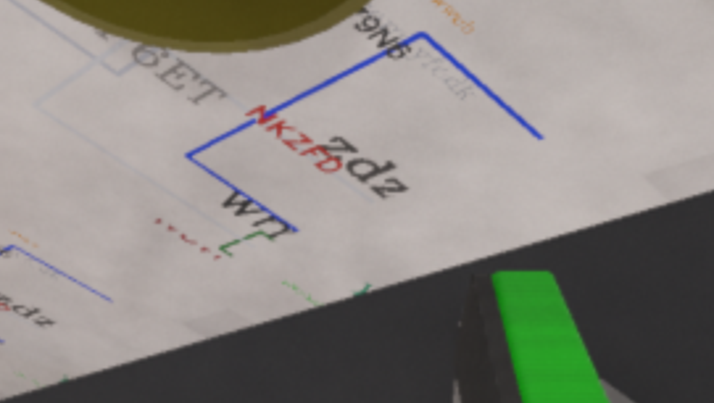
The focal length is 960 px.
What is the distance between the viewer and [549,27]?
284 millimetres

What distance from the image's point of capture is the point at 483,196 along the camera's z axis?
359mm

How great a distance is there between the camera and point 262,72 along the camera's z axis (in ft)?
1.041

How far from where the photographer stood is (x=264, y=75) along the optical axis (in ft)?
1.045

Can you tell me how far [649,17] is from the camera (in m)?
0.276

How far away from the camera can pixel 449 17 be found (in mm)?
286

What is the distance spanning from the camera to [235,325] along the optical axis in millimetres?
485

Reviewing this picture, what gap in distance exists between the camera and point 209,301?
1.532ft
